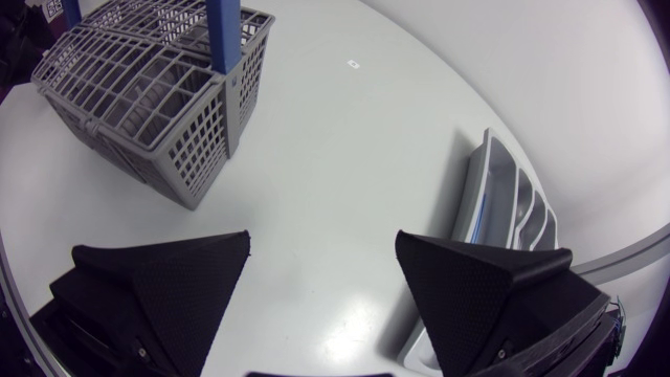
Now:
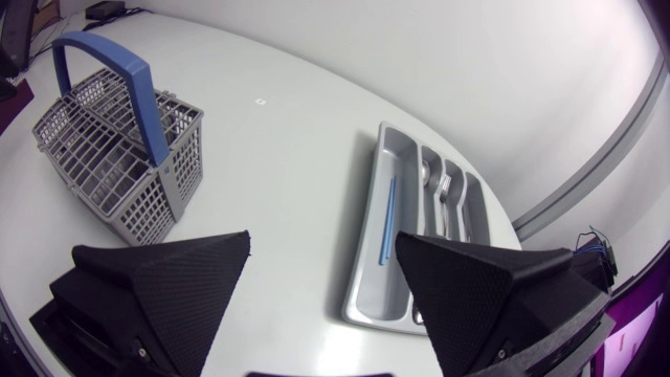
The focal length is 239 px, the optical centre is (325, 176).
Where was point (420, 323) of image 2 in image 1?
hidden
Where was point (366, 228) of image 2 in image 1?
hidden
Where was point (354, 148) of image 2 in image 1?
[451, 148]
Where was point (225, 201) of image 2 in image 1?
[292, 187]
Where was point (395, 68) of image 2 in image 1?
[501, 67]
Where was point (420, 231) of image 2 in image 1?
hidden
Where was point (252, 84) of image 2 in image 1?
[345, 41]
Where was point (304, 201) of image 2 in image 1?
[390, 206]
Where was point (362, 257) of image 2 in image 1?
hidden
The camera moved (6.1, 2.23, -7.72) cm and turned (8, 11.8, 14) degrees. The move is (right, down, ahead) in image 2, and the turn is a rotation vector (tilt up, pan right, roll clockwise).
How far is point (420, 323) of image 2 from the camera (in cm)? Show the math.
In image 1: hidden, so can't triangulate
Depth by eye ~ 26.2 cm
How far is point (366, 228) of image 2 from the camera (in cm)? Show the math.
In image 1: hidden, so can't triangulate
Depth by eye ~ 29.8 cm
